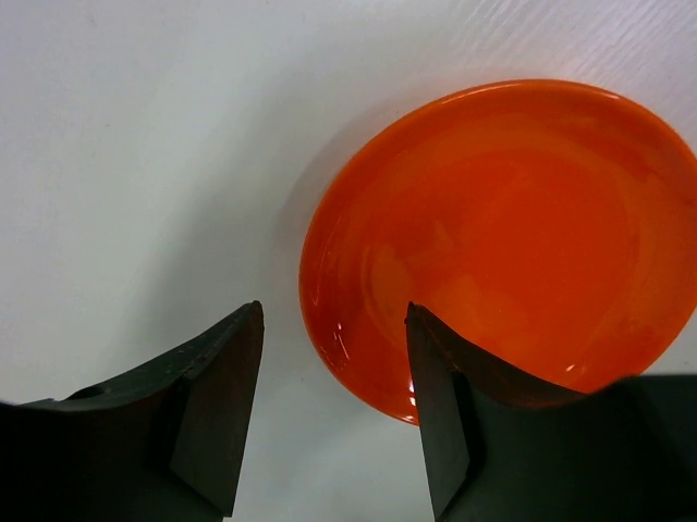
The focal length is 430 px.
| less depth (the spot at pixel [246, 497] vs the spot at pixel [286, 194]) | the spot at pixel [286, 194] |
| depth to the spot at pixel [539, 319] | 179 mm |
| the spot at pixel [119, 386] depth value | 79 mm |
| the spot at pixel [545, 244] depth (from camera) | 163 mm |
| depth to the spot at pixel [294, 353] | 197 mm |
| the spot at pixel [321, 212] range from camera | 149 mm |
